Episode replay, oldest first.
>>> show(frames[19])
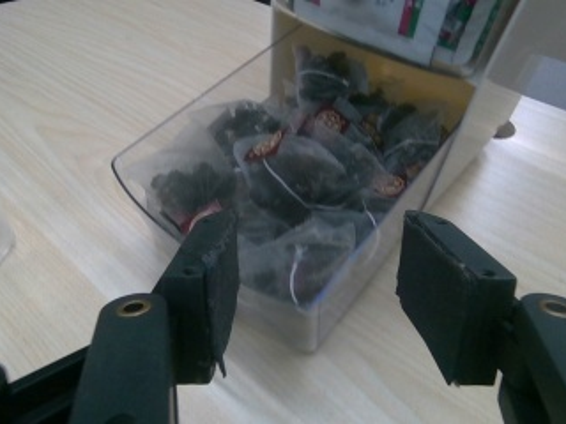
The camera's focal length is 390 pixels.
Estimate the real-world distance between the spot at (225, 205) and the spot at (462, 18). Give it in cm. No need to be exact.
Roughly 13 cm.
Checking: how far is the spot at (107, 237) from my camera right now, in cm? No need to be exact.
Roughly 23 cm.
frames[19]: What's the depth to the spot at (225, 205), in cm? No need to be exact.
Roughly 18 cm.
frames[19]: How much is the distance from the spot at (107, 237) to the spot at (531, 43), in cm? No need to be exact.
Roughly 26 cm.
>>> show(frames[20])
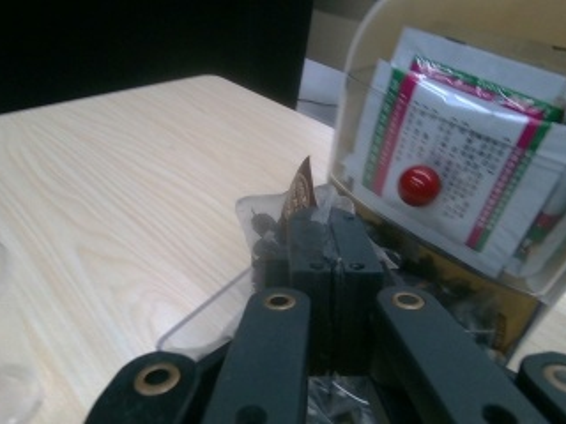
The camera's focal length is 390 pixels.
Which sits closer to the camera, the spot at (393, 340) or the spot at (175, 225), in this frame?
The spot at (393, 340).
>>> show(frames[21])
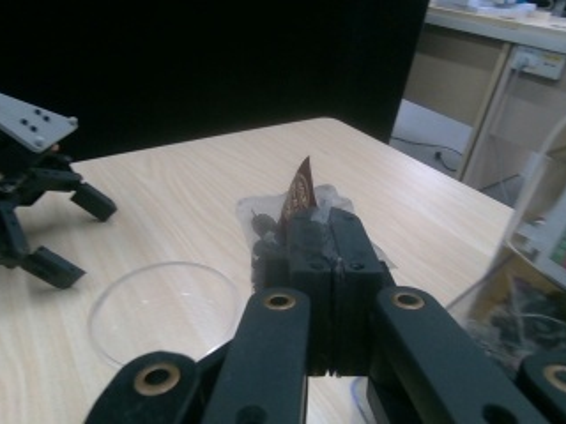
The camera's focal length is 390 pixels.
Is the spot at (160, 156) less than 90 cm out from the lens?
Yes.
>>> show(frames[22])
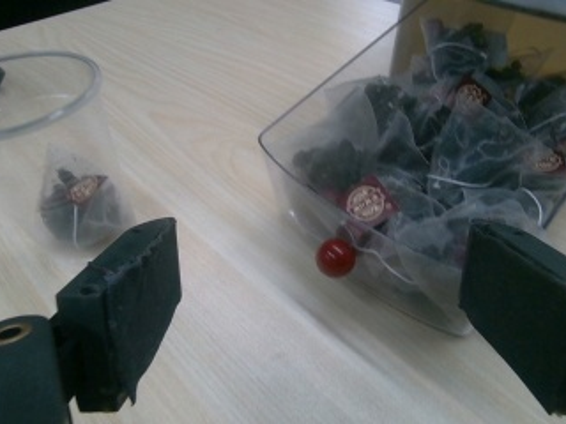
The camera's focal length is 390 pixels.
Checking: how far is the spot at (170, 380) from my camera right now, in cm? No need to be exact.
Roughly 16 cm.
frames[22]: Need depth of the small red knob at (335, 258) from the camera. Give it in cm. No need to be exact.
Roughly 16 cm.
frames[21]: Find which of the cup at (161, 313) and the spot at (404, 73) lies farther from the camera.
The spot at (404, 73).
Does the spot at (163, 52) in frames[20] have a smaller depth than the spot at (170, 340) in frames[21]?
No.
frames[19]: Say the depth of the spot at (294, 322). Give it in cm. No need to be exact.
Roughly 16 cm.
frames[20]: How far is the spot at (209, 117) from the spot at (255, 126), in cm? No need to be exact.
Roughly 6 cm.
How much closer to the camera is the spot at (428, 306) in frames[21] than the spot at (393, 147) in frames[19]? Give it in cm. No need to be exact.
14 cm.
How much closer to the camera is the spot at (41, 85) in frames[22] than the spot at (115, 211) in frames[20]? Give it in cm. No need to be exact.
16 cm.
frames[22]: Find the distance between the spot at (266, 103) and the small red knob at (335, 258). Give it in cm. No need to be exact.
Roughly 19 cm.
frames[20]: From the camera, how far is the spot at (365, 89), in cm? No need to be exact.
Roughly 17 cm.
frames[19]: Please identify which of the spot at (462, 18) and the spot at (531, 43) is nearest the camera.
The spot at (462, 18).
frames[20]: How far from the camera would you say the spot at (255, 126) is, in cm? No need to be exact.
Roughly 50 cm.
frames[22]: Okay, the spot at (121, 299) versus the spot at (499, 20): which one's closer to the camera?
The spot at (121, 299).
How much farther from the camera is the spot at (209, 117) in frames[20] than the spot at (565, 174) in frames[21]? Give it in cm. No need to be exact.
32 cm.
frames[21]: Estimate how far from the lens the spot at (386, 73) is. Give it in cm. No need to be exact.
Roughly 129 cm.
